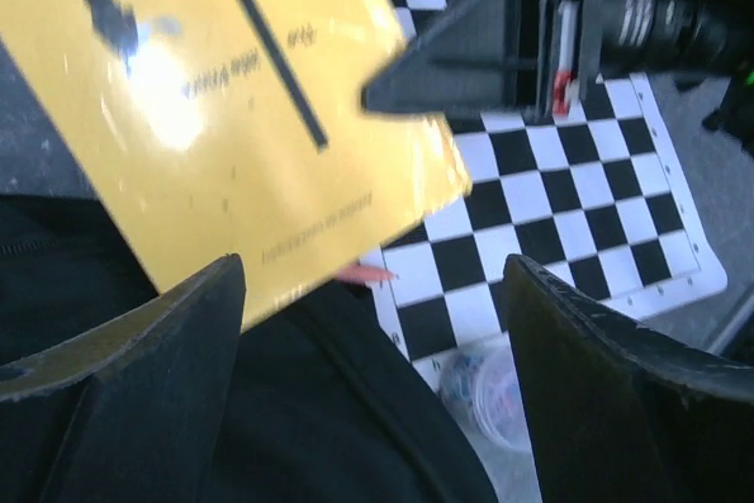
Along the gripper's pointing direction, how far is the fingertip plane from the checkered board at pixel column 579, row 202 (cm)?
Approx. 20.2 centimetres
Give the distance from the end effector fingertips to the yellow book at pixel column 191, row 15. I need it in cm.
Approx. 14.2 centimetres
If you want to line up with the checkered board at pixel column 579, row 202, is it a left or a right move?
Right
